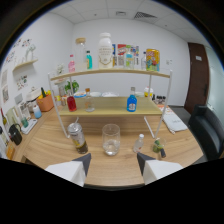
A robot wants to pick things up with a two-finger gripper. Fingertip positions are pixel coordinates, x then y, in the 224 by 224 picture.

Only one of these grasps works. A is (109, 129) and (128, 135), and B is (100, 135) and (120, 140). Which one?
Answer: B

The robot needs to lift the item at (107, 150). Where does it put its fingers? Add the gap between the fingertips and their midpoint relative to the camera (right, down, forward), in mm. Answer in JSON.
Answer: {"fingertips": [[99, 135], [122, 135]], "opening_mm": 83, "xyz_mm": [-4, 84, 316]}

